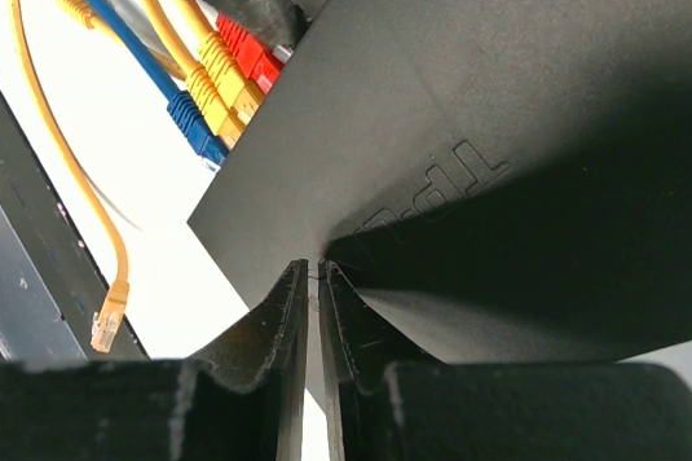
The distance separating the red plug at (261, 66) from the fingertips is 2.5 in.
